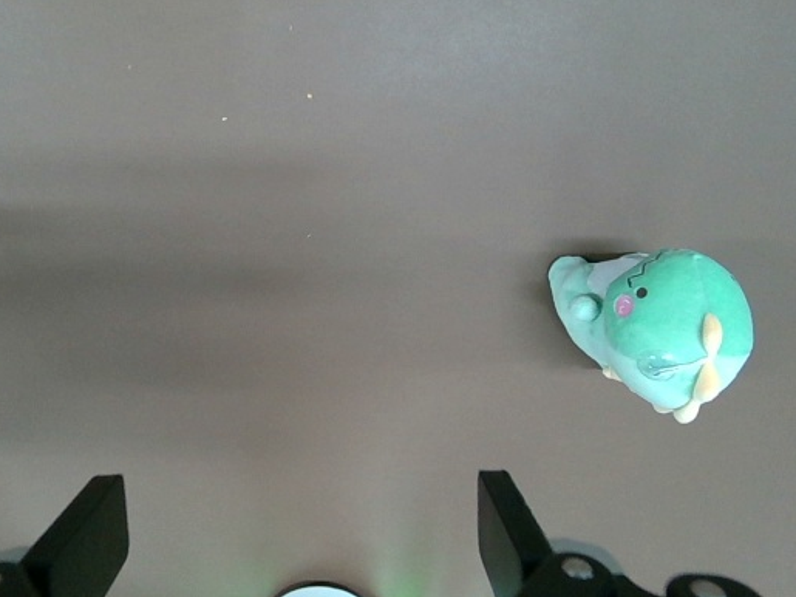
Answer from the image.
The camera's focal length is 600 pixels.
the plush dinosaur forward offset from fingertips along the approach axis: 268mm
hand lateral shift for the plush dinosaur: 248mm right
